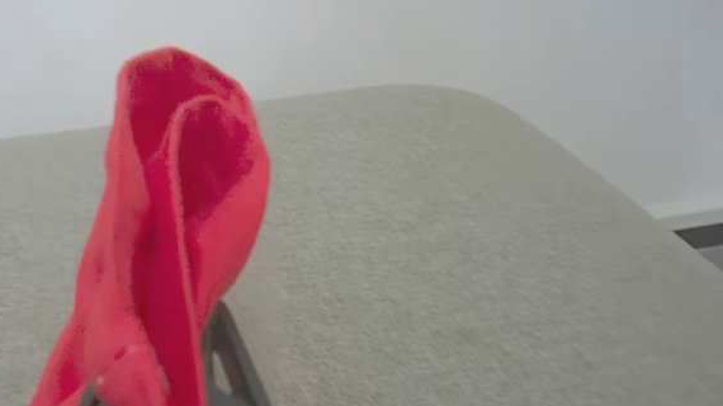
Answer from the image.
Where along the depth axis is the surface at 268,39, counting from the camera? Tell me briefly.
Answer: 21.3 in.
How far apart, point to point, are the surface at 457,340 and the surface at 62,56? Tell me briefly.
Answer: Somewhere around 16.0 in.
Taking depth into account, what's the distance between the surface at 268,39 and the surface at 504,292? Tell me briefly.
Answer: About 13.8 in.
I want the one farther from the camera, the surface at 312,103 or the surface at 289,183. Answer in a sentence.
Answer: I think the surface at 312,103.
What's nearer the camera in this picture, the surface at 586,234 or the surface at 457,340? Answer in a sentence.
Answer: That would be the surface at 457,340.
which of the surface at 504,292 and the surface at 62,56 does the camera see from farther away
Tell me briefly.
Answer: The surface at 62,56, by depth.
Give an estimate of the distance between the surface at 312,103 and the surface at 586,234. Tell me briefly.
Answer: Somewhere around 7.4 in.
